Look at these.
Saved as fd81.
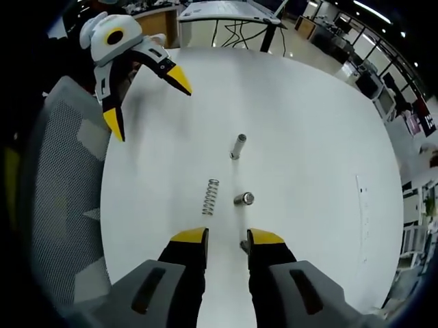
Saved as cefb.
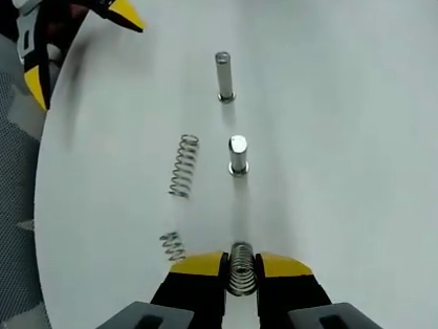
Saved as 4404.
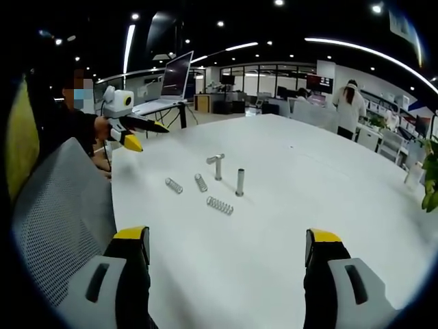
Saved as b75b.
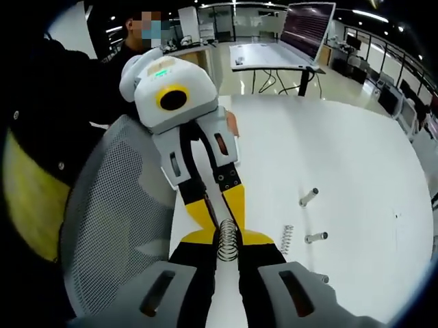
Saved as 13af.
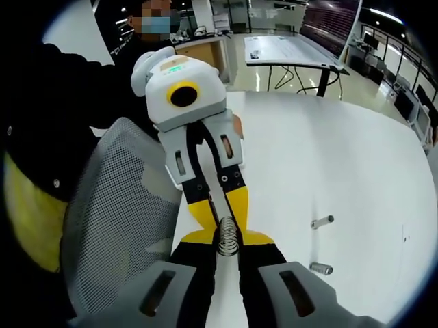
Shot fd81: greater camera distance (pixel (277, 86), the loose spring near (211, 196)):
Pixel (277, 86)
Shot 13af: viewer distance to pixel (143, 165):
8.8 inches
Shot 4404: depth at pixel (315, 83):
90.7 inches
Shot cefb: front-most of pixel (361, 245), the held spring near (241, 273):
The held spring near (241, 273)
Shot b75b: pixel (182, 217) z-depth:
10.0 inches
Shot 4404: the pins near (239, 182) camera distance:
10.7 inches
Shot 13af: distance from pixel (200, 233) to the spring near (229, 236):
0.9 inches
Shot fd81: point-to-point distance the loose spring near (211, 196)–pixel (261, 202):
3.1 inches
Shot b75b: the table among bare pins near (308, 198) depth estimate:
8.2 inches
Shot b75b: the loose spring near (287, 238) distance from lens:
8.3 inches
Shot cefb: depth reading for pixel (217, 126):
7.9 inches
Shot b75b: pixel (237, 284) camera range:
7.0 inches
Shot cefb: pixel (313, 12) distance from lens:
9.5 inches
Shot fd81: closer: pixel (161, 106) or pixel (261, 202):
Pixel (261, 202)
